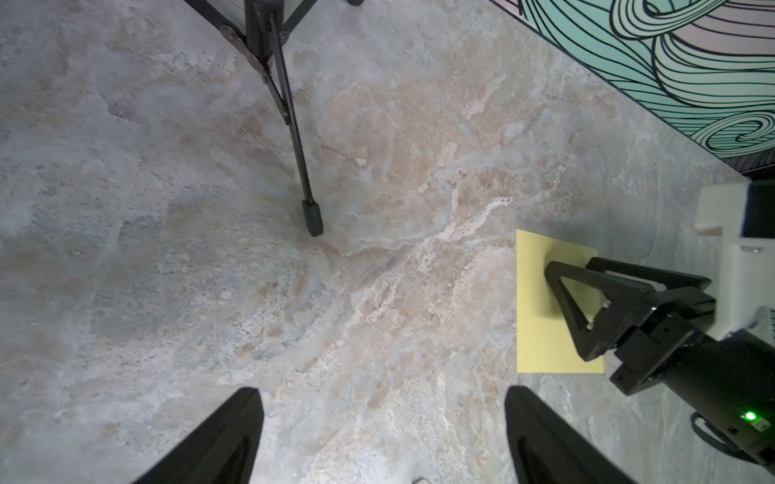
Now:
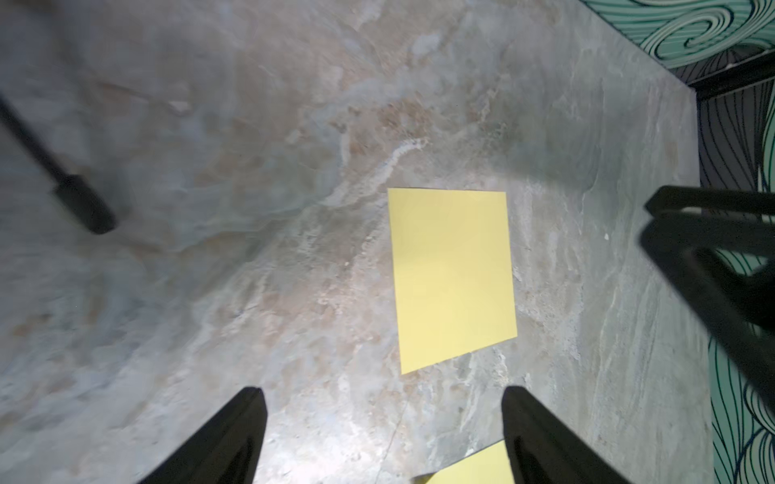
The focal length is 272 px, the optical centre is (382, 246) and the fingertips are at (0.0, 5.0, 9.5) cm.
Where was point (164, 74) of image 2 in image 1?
[354, 141]
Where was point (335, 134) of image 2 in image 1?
[449, 189]
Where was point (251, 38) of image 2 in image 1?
[404, 122]
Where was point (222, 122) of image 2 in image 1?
[382, 174]
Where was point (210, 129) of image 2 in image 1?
[375, 178]
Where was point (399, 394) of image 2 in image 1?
[481, 404]
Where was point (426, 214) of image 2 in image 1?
[508, 256]
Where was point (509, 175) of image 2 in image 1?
[575, 234]
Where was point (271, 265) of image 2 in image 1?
[401, 276]
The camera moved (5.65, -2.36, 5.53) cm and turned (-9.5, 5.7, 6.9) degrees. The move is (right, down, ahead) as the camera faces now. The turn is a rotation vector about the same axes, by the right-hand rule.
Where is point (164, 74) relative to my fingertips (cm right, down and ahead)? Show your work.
Match in image 1: (354, 141)
Lens distortion: small
Corrected for the turn = (354, 141) rotated by (9.5, -5.7, -6.9) degrees = (306, 89)
Parallax in x = 306 − 164 = 142 px
Pixels from centre = 306 − 382 = -76 px
Depth = (focal length × move right − pixels from centre × move ahead) / parallax = (272 × 5.65 − (-76) × 5.53) / 142 = (1536.8 − (-420.28)) / 142 = 1957.08 / 142 = 13.8 cm
Right of the camera ≈ -11.1 cm
Down from the camera ≈ -8.3 cm
Offset = (right, down, depth) − fingertips = (-11.1, -8.3, 13.8) − (0.0, 5.0, 9.5) = (-11.1, -13.3, 4.3) cm
Between the fingers? no
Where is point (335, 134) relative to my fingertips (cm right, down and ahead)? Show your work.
Match in image 1: (449, 189)
Lens distortion: small
Corrected for the turn = (449, 189) rotated by (9.5, -5.7, -6.9) degrees = (413, 135)
Parallax in x = 413 − 335 = 78 px
Pixels from centre = 413 − 382 = 31 px
Depth = (focal length × move right − pixels from centre × move ahead) / parallax = (272 × 5.65 − 31 × 5.53) / 78 = (1536.8 − 171.43) / 78 = 1365.37 / 78 = 17.5 cm
Right of the camera ≈ -3.1 cm
Down from the camera ≈ -6.8 cm
Offset = (right, down, depth) − fingertips = (-3.1, -6.8, 17.5) − (0.0, 5.0, 9.5) = (-3.1, -11.8, 8.0) cm
Between the fingers? no
